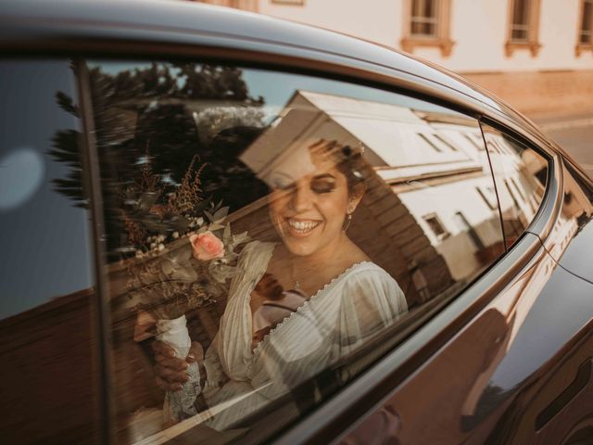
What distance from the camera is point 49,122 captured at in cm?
74

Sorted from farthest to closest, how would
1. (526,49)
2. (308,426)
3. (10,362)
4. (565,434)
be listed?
(526,49)
(565,434)
(308,426)
(10,362)

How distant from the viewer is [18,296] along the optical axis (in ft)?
2.39

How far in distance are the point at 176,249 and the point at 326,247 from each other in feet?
1.04

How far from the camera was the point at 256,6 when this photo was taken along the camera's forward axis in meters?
9.43

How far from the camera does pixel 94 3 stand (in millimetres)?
841

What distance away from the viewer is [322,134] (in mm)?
1144

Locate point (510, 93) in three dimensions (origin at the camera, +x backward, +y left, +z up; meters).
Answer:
(-14.20, -5.09, 3.08)

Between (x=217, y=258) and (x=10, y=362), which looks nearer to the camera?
(x=10, y=362)

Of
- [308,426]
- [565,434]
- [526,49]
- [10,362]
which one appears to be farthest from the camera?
[526,49]

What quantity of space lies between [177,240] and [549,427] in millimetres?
827

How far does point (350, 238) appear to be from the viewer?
119cm

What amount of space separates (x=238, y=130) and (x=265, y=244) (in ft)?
0.70

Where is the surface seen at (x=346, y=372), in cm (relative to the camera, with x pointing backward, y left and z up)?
(-101, -8, -25)

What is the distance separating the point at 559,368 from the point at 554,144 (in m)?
0.90

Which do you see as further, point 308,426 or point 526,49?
point 526,49

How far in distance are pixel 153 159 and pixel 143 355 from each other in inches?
11.8

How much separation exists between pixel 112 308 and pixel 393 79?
2.24 feet

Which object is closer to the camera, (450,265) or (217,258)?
(217,258)

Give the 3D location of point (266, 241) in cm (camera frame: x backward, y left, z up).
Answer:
(-109, 6, -3)

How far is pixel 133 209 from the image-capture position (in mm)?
891

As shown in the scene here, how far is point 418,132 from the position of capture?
50.0 inches

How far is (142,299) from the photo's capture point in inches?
35.4
